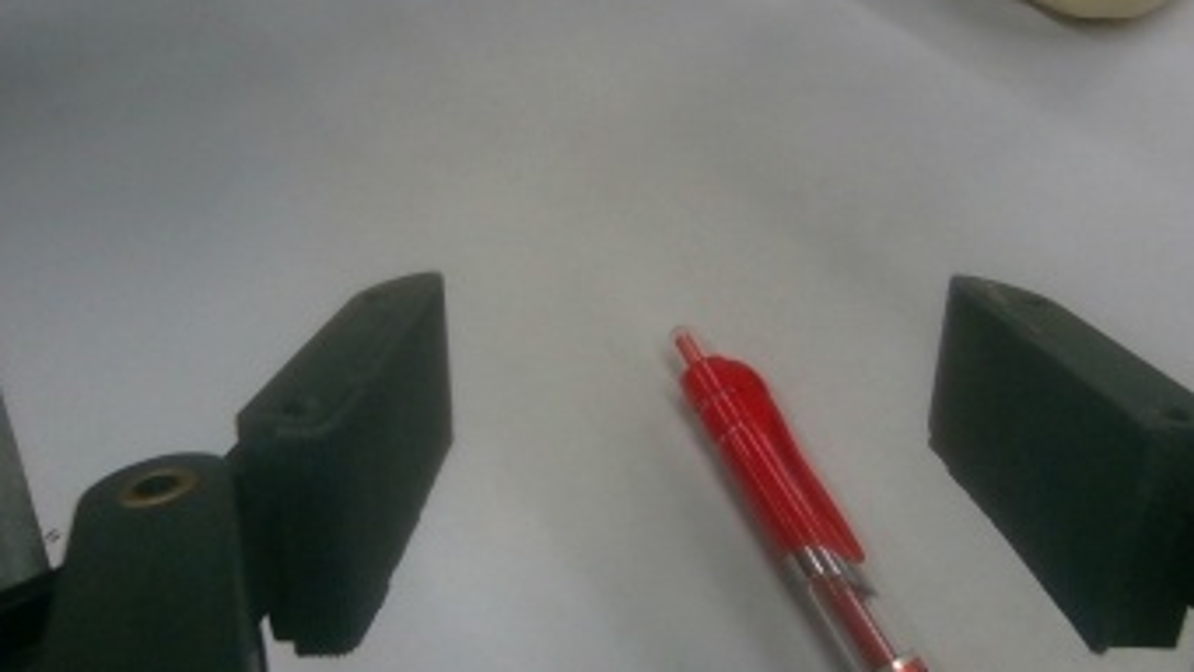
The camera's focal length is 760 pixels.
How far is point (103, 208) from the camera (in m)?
0.21
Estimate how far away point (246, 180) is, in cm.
21.3
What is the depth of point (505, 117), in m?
0.22
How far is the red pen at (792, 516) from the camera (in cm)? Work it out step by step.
Physical size ~ 1.4 cm
Endpoints: (763, 534), (826, 497)
Apparent size = sqrt((826 - 763)**2 + (534 - 497)**2) = 73 px
Depth = focal length * physical size / apparent size = 760 * 1.4 / 73 = 14.6 cm
